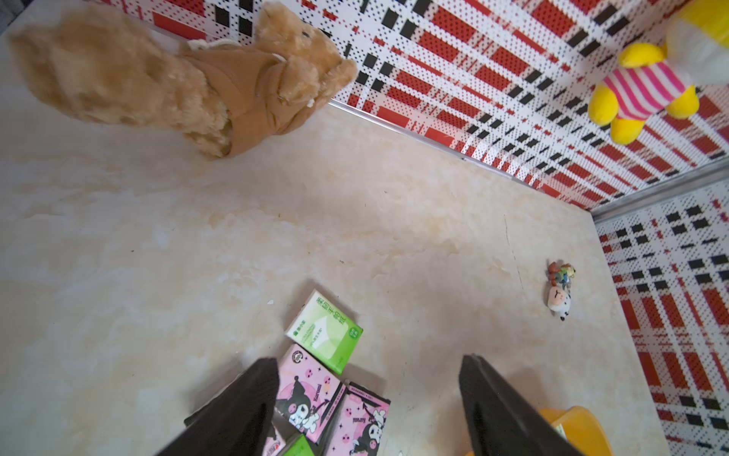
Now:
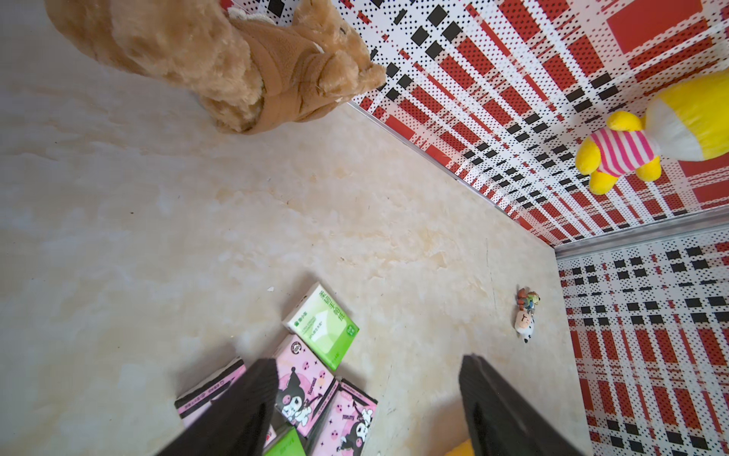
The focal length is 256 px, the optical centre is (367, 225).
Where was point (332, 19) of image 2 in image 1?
[291, 26]
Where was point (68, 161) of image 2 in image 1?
[72, 214]
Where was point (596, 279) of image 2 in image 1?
[646, 239]
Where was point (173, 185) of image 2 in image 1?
[167, 218]
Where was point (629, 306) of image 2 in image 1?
[691, 263]
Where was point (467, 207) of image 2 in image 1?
[478, 185]
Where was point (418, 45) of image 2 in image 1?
[390, 28]
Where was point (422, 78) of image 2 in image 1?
[403, 62]
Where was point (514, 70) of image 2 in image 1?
[499, 28]
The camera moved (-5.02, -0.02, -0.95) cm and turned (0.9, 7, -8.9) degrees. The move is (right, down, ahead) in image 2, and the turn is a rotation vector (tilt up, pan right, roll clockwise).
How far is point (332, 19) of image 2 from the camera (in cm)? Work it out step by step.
Match in image 1: (291, 26)
Lens distortion: small, but non-square pixels can throw off triangulation
Estimated depth: about 31.1 cm
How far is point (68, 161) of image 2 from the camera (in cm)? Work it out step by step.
Match in image 1: (72, 214)
Lens distortion: small
With the camera's turn undone = (72, 214) rotated by (-0.9, -7, 8.9) degrees = (-6, 161)
Parallax in x = -6 - 68 = -74 px
Pixels from centre = -6 - 367 = -373 px
Depth = (focal length * move right - pixels from centre * move ahead) / parallax = (256 * (-5.02) - (-373) * (-0.95)) / (-74) = (-1285.12 - 354.35) / (-74) = -1639.47 / (-74) = 22.2 cm
